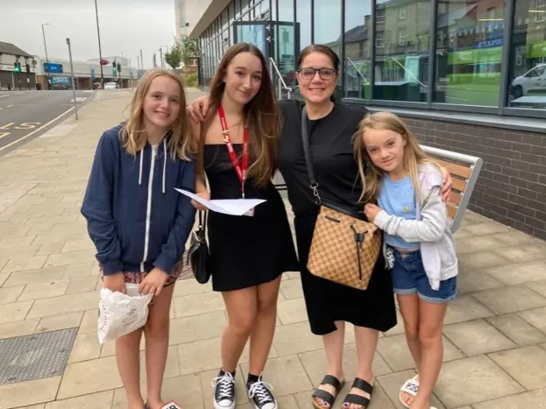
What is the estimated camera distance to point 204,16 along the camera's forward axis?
27463mm

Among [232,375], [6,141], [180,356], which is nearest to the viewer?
[232,375]

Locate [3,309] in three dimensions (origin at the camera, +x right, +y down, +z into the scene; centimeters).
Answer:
(-206, 80, 369)

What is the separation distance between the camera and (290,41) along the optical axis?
12.7 metres

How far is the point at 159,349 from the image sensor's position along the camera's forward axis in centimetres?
233

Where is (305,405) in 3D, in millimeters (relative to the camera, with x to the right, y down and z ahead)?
(165, 1028, 2452)

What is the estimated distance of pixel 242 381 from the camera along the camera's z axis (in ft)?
8.74

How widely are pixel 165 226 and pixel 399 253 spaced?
40.3 inches

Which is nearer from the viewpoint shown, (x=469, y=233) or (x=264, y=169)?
(x=264, y=169)

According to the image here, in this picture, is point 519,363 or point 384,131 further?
point 519,363

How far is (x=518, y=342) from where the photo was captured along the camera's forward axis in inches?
115

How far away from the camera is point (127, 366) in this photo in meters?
2.25

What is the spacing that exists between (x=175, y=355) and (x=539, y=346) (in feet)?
7.20

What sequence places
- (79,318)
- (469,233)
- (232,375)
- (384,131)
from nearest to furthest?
(384,131) < (232,375) < (79,318) < (469,233)

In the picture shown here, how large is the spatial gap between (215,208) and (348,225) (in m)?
0.57

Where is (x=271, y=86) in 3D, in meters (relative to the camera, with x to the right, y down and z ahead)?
(-0.01, -0.54, 2.20)

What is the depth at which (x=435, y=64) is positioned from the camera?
263 inches

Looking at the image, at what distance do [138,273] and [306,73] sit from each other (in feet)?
3.75

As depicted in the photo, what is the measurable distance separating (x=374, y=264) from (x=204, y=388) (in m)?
1.21

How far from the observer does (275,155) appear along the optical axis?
2.17 meters

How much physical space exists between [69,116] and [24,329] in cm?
2282

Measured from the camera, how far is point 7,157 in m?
12.1

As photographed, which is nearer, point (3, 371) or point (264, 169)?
point (264, 169)
